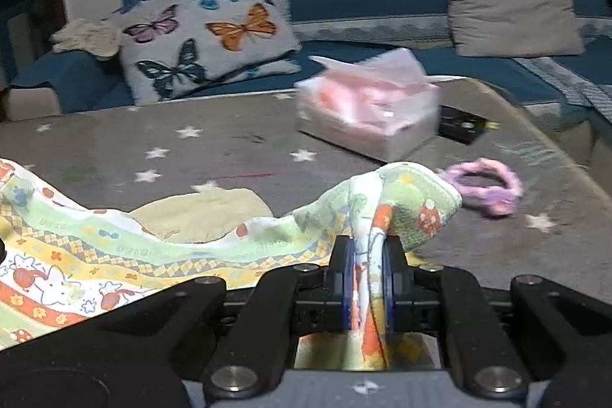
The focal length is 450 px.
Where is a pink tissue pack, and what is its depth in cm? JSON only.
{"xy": [366, 107], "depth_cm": 40.7}
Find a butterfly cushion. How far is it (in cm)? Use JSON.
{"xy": [203, 29], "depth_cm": 142.5}
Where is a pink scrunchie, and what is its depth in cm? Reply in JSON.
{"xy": [487, 186], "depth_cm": 37.0}
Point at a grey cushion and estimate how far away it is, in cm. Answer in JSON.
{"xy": [511, 5], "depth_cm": 172.6}
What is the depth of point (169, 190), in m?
0.37
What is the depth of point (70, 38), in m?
1.28
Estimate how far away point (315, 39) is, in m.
1.79
